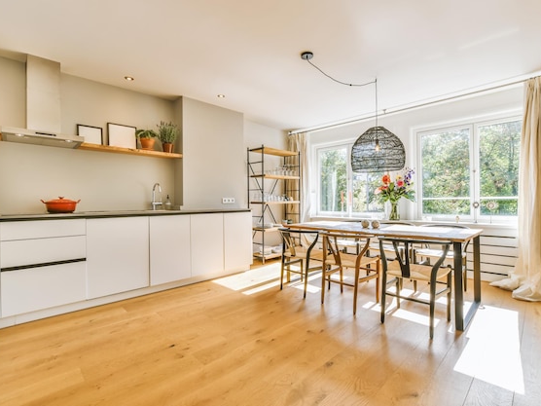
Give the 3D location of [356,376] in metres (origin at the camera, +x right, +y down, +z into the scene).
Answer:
(0.53, 1.06, 1.77)

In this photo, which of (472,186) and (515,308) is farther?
(472,186)

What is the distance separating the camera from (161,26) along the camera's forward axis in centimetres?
246

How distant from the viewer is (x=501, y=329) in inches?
92.9

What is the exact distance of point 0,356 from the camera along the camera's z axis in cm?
207

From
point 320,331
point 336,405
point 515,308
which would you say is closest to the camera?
point 336,405

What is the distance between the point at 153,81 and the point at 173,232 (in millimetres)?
1851

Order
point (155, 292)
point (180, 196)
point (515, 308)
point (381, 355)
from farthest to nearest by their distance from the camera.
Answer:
point (180, 196) → point (155, 292) → point (515, 308) → point (381, 355)

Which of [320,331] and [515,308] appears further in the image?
[515,308]

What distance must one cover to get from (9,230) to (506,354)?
13.0ft

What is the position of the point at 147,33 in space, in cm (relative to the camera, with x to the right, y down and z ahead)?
(-107, -147, 255)

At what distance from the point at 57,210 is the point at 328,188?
14.5 feet

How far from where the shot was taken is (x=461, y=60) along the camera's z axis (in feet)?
9.77

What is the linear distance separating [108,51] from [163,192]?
188cm

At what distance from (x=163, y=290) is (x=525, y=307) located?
390 cm

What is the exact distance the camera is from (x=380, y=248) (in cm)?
254

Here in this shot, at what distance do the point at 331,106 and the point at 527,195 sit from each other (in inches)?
108

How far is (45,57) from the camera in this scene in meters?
2.99

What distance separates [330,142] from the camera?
18.7 feet

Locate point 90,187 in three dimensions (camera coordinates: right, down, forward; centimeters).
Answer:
(-216, -19, 352)

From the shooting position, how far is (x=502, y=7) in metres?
2.15

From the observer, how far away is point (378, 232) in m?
2.99
